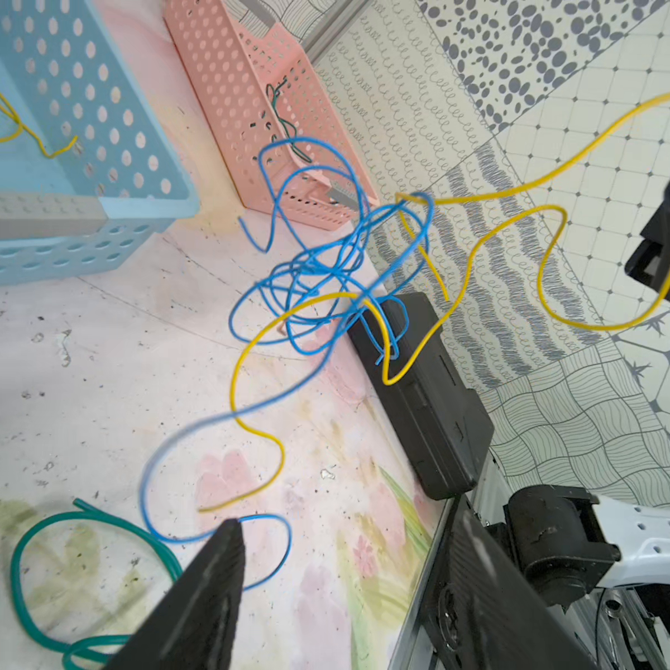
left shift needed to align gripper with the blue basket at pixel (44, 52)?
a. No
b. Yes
b.
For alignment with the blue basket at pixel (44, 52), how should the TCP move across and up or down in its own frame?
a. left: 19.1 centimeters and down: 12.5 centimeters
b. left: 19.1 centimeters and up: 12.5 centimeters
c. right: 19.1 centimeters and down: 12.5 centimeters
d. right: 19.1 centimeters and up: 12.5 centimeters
b.
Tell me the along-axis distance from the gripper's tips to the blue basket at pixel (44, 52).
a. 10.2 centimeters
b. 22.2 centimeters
b.
